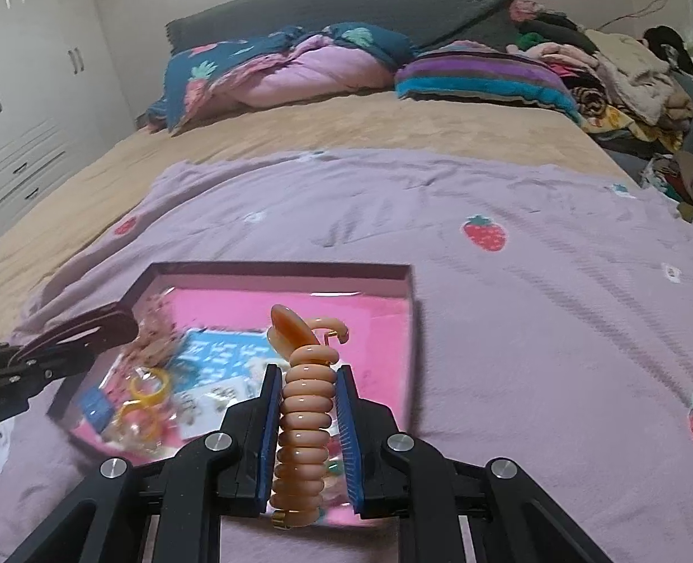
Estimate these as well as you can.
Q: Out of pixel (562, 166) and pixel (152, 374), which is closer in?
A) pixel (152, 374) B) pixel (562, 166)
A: A) pixel (152, 374)
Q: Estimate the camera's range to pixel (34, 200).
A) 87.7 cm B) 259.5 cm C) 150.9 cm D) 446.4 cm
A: C) 150.9 cm
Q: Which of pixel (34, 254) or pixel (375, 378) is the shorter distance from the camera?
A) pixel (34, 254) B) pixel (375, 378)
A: B) pixel (375, 378)
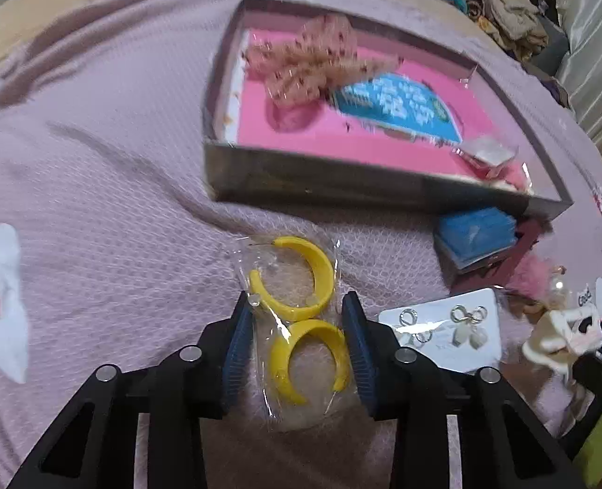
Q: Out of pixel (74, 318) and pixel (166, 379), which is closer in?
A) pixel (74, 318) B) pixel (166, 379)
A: B) pixel (166, 379)
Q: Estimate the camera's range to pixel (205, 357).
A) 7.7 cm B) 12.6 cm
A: A) 7.7 cm
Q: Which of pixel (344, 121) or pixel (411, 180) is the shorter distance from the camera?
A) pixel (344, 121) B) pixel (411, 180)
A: B) pixel (411, 180)
